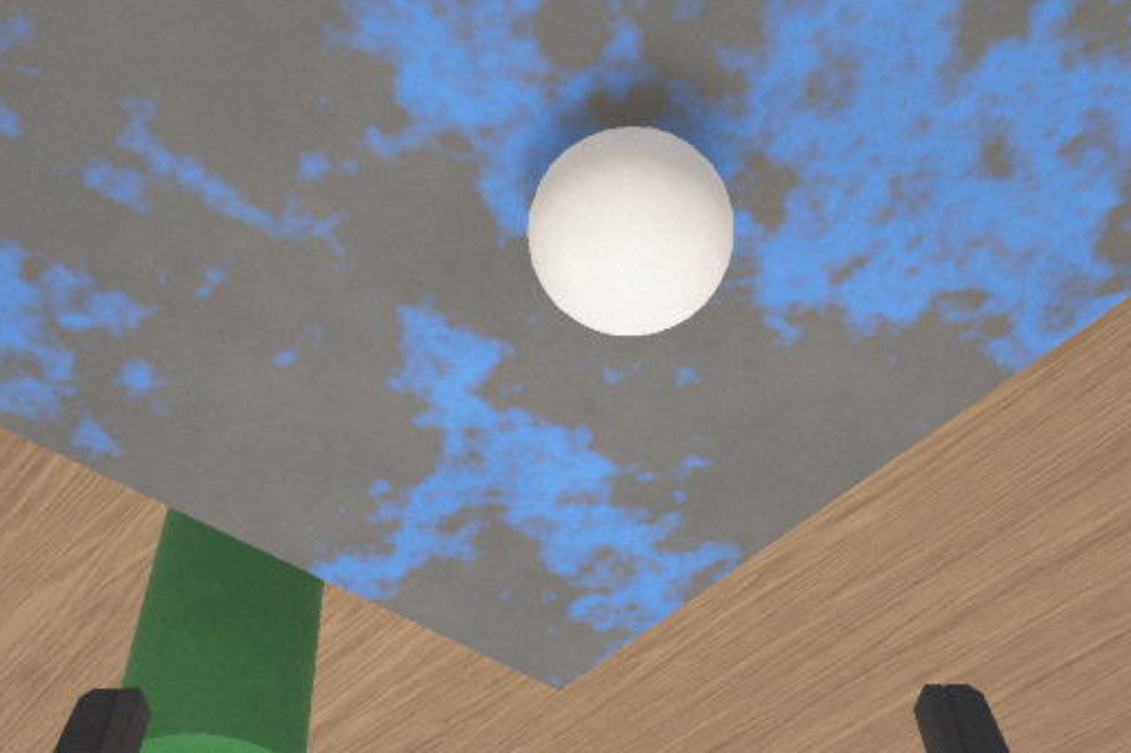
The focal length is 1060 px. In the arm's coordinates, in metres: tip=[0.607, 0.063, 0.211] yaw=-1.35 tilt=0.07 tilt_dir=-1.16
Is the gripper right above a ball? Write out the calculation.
Ball: at (629, 232)
Where the gripper would land: (482, 1)
Error right in the image ≈ 0.033 m
Error up in the image ≈ -0.038 m
Image right, in the arm's axes = (cos(yaw), sin(yaw)) = (cos(-1.35), sin(-1.35)) = (0.219, -0.976)
Image up, in the arm's axes = (-sin(yaw), cos(yaw)) = (0.976, 0.219)
Move = error right × image right + error up × image up = 0.033 × (0.219, -0.976) + (-0.038) × (0.976, 0.219) = (-0.030, -0.041) m
Target = tip + move = (0.607, 0.063) + (-0.030, -0.041) = (0.577, 0.022) m
Distance to move = √((-0.030)² + (-0.041)²) = 0.051 m
Lined up (within 0.02 m)? 0.051 ≥ 0.02, so no
